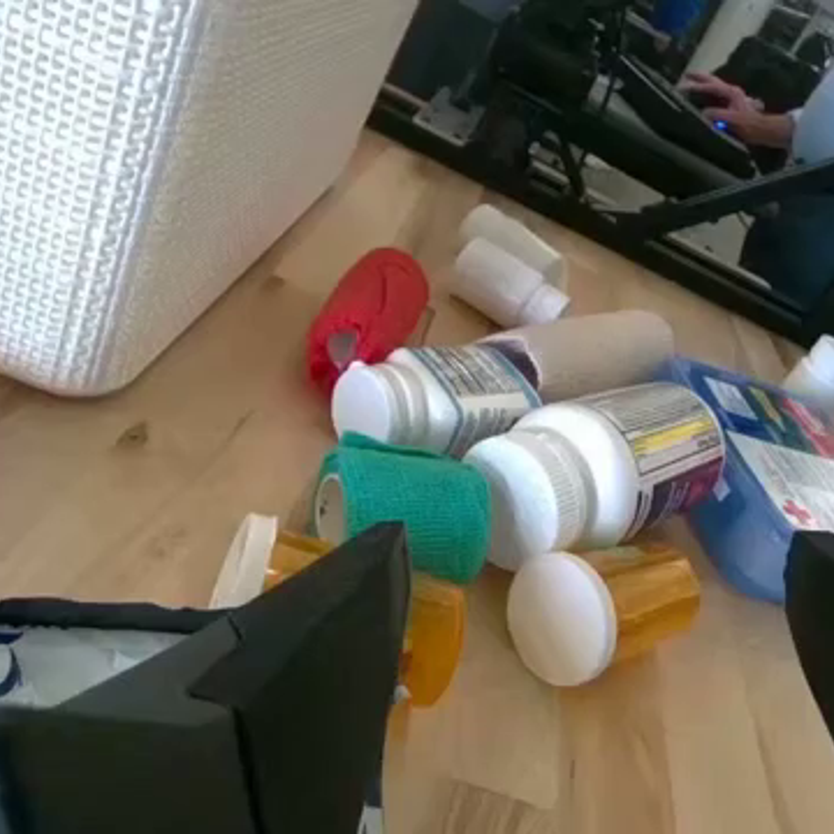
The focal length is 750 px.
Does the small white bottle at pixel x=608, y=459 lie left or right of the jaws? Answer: right
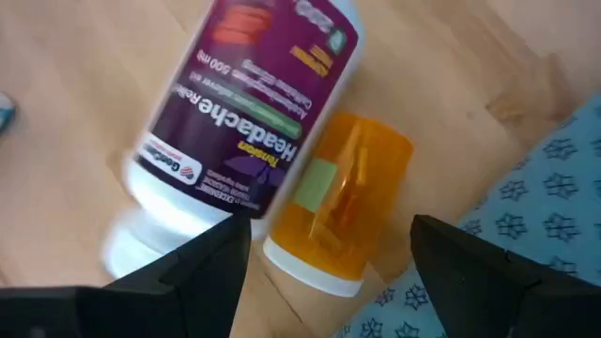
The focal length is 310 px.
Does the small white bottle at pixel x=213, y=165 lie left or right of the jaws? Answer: left
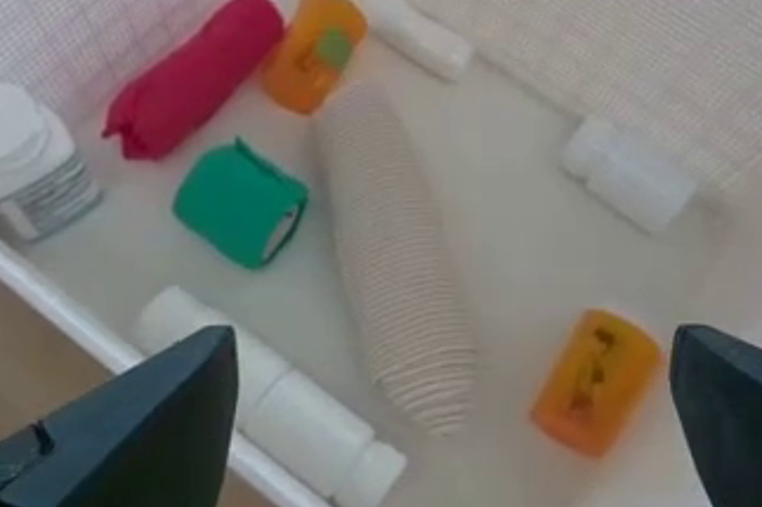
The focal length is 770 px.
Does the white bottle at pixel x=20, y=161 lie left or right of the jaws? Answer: left
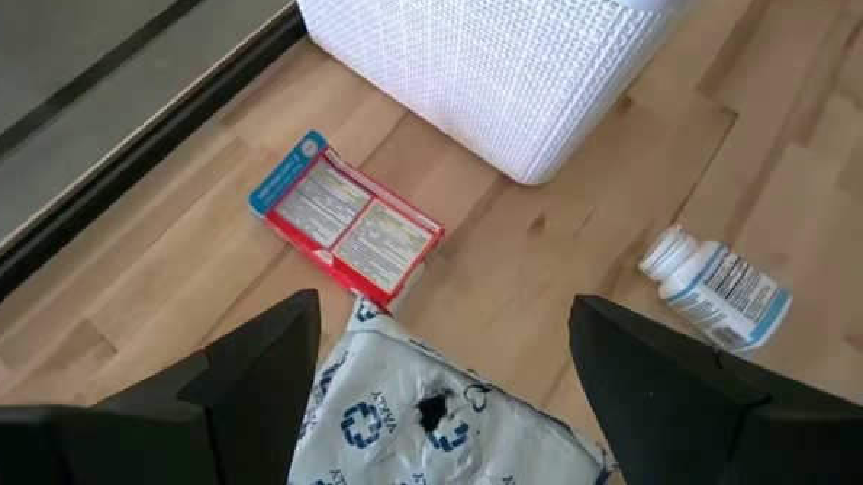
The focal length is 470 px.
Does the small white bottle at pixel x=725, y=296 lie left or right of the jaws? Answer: right
